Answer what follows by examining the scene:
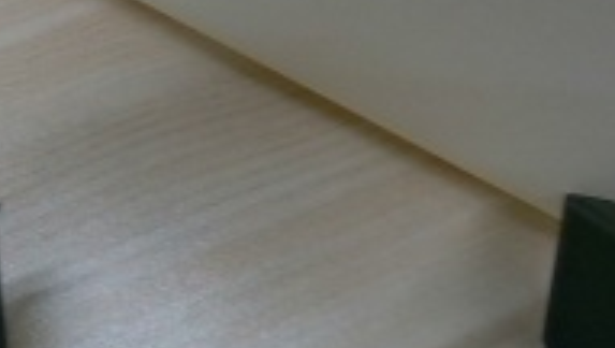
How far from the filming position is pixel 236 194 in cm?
11.4

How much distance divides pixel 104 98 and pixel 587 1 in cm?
7.7

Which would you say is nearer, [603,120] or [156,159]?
[603,120]

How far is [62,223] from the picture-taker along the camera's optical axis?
0.107m

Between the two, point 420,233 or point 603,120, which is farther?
point 420,233

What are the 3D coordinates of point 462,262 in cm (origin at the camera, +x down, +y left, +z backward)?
(1.4, -2.4, -11.3)

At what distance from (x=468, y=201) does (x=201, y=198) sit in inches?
1.72

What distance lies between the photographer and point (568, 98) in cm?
9.5

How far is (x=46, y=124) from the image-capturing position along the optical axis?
116 millimetres

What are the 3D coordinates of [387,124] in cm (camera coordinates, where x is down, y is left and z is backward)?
(-0.8, -1.3, -11.7)

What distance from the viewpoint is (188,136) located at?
0.387 ft

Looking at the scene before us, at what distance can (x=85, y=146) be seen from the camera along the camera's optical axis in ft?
0.376

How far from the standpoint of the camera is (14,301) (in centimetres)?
10.0

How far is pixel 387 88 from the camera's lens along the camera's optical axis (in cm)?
11.0

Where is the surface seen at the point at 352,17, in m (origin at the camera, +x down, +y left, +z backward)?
(-0.023, -0.006, -0.103)

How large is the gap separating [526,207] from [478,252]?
0.012m

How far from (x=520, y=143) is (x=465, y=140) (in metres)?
0.012

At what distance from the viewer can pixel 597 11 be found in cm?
8.4

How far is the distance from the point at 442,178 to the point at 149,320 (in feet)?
0.175
